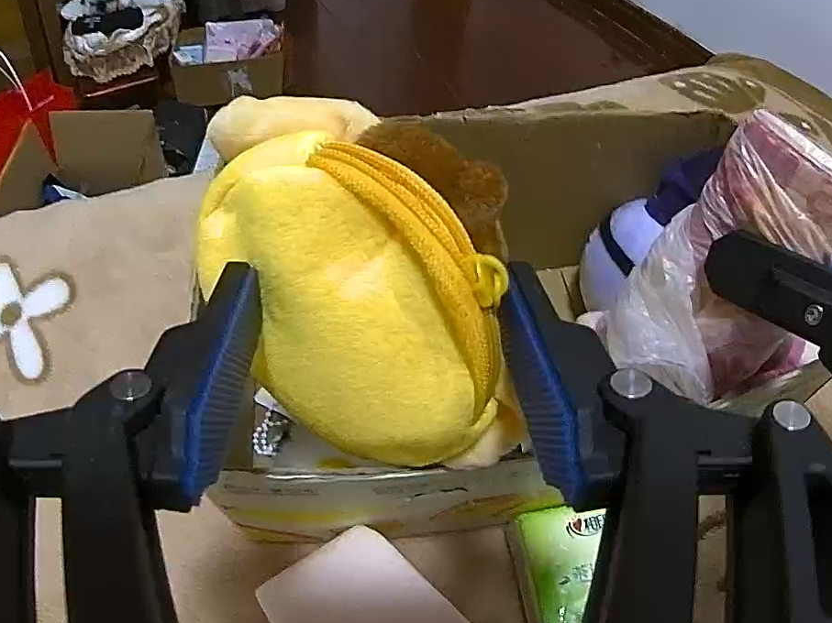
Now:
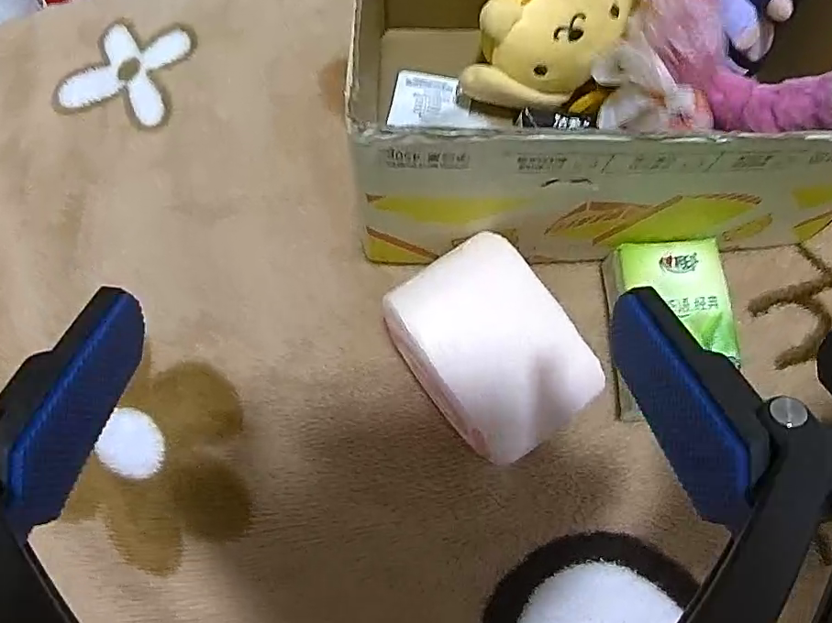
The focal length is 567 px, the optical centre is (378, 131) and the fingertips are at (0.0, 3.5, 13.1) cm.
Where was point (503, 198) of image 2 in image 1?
[369, 507]
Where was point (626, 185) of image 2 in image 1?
[510, 484]
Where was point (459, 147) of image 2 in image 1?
[299, 486]
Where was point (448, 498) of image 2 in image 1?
out of view
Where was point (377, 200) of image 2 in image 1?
[233, 508]
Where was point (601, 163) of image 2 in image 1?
[470, 480]
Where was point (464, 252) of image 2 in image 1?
[339, 548]
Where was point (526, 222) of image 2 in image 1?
[405, 516]
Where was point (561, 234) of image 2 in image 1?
[450, 518]
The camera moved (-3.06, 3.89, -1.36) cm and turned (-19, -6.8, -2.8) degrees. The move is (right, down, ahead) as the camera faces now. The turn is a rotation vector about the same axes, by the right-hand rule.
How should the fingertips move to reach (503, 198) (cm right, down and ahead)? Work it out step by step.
Match in image 1: (369, 507)
Lens distortion: too large to triangulate
Depth ≈ 18.8 cm
Right of the camera = (x - centre x) · depth / focal length = (503 - 378) · 18.8 / 567 = 4.1 cm
Down from the camera = (y - centre y) · depth / focal length = (198 - 131) · 18.8 / 567 = 2.2 cm
From the fingertips = (right, down, depth) - fingertips = (4.1, 2.2, 18.8) - (0.0, 3.5, 13.1) = (4.1, -1.3, 5.7) cm
Between the fingers? no
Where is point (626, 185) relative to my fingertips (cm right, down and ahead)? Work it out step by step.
Match in image 1: (510, 484)
Lens distortion: too large to triangulate
Depth ≈ 18.0 cm
Right of the camera ≈ 8.5 cm
Down from the camera ≈ 1.9 cm
From the fingertips = (right, down, depth) - fingertips = (8.5, 1.9, 18.0) - (0.0, 3.5, 13.1) = (8.5, -1.6, 4.9) cm
Between the fingers? no
